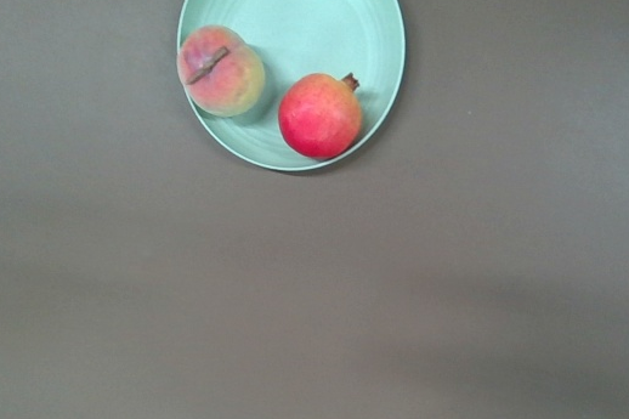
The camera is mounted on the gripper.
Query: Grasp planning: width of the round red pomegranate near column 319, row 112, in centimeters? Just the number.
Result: 7.9
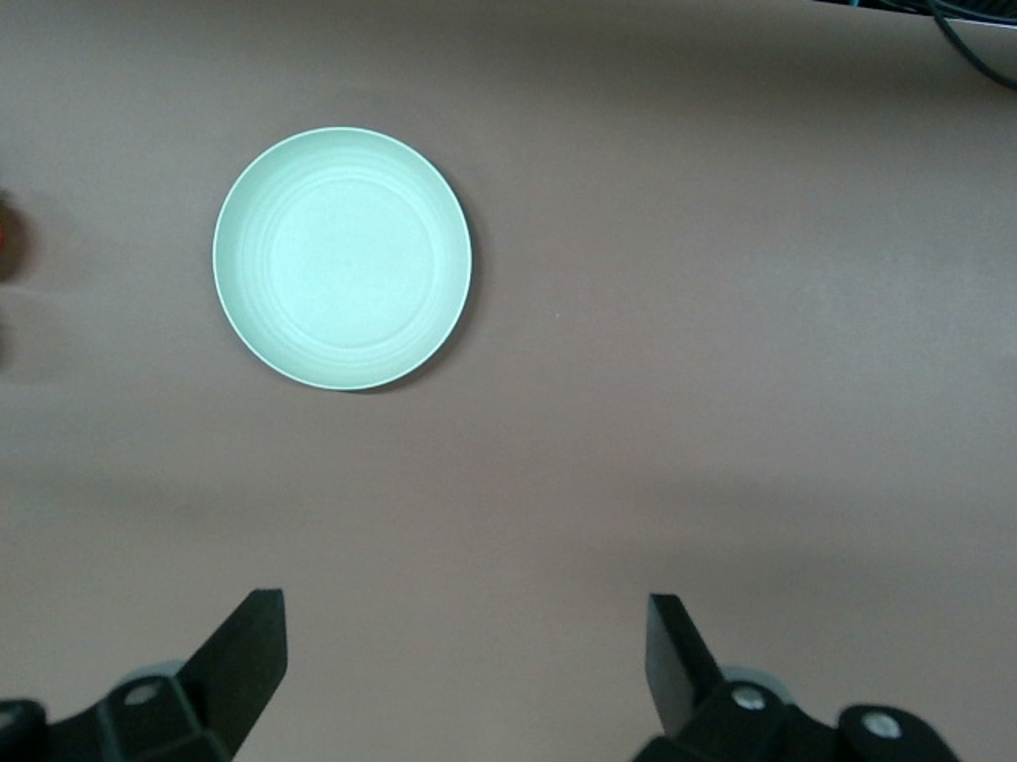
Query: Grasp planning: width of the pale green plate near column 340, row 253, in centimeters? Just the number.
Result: 22.7
